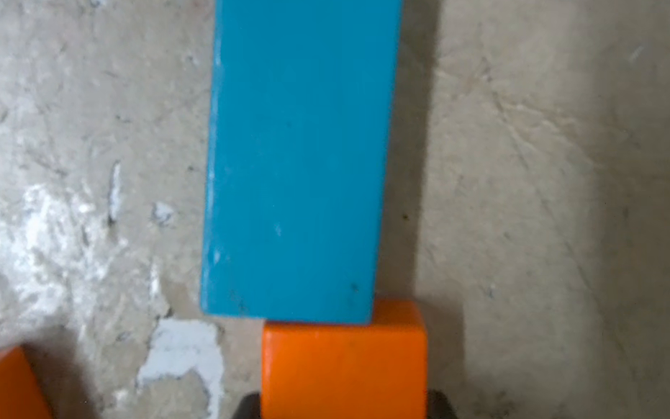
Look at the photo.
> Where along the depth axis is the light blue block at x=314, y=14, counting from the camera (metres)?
0.07 metres
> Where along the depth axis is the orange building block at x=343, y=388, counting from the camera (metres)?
0.09 metres
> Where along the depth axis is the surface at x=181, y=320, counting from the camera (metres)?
0.10 metres
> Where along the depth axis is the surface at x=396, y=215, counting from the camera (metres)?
0.10 metres
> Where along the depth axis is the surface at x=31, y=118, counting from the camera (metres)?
0.09 metres
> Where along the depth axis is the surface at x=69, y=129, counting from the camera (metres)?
0.09 metres
